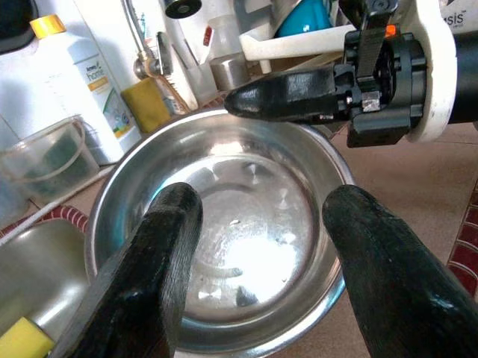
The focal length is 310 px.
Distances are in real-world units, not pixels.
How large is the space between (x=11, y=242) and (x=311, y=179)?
42.6cm

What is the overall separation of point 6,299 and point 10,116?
26.8cm

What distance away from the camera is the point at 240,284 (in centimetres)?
17.9

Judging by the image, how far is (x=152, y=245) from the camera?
6.6 centimetres

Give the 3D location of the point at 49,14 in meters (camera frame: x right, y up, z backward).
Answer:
(-0.306, 0.259, -0.476)

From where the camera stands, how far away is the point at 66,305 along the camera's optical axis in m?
0.459

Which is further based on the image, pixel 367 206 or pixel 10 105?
pixel 10 105

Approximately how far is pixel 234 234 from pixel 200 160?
0.062m

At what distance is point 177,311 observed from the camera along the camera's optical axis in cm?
7.1

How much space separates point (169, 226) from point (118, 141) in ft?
1.494

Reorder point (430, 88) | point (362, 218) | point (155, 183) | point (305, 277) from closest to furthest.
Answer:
point (362, 218) → point (430, 88) → point (305, 277) → point (155, 183)

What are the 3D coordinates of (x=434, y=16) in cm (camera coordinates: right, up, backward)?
(9.1, 7.7, -14.2)

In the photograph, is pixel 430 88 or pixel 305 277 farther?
pixel 305 277

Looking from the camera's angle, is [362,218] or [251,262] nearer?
[362,218]

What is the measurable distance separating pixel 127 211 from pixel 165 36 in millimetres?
443

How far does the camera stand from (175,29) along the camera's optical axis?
2.080ft

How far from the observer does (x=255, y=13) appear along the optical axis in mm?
722

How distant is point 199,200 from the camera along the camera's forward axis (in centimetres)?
10.7

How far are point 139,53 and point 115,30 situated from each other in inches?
2.15

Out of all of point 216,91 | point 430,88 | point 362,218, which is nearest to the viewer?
point 362,218

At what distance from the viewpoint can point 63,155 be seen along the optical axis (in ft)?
1.388

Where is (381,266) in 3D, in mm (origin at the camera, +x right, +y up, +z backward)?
(31, -19, -66)

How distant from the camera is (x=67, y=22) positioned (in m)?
0.495
